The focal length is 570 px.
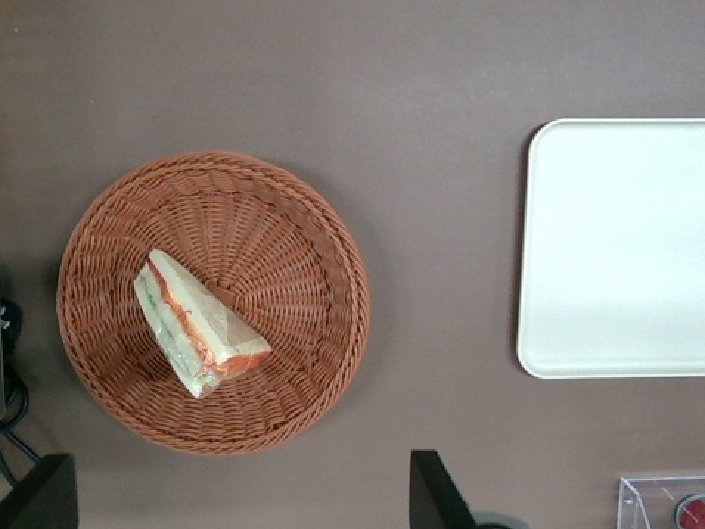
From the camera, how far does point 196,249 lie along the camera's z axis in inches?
21.92

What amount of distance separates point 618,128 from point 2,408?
64.7 cm

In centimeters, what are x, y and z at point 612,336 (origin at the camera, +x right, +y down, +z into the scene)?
(27.3, 7.6, 61.6)

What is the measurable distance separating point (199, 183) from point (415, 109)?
0.220 meters

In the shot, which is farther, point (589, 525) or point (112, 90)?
point (589, 525)

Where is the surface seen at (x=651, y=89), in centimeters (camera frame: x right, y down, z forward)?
(29.0, -17.1, 57.4)

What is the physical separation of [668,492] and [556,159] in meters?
0.400

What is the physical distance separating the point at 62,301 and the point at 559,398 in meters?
0.519

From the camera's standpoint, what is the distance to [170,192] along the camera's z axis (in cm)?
53.7

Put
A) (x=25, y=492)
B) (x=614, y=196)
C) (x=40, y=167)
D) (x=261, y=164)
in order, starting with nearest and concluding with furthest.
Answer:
(x=25, y=492)
(x=261, y=164)
(x=40, y=167)
(x=614, y=196)

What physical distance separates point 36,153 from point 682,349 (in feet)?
2.281

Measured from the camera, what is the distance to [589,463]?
64.6 centimetres

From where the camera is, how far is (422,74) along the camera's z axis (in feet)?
1.830

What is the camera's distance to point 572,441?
0.639m

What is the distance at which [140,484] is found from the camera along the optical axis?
61.7cm

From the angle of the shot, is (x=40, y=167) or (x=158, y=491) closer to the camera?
(x=40, y=167)

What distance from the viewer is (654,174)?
23.11 inches

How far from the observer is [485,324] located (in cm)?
60.9

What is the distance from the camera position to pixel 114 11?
0.527 meters

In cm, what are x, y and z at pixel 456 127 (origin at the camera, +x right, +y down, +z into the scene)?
(10.1, -13.5, 56.9)

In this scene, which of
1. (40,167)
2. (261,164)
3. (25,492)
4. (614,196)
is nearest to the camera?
(25,492)

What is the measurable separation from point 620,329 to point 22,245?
24.57 inches

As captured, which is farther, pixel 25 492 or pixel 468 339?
pixel 468 339
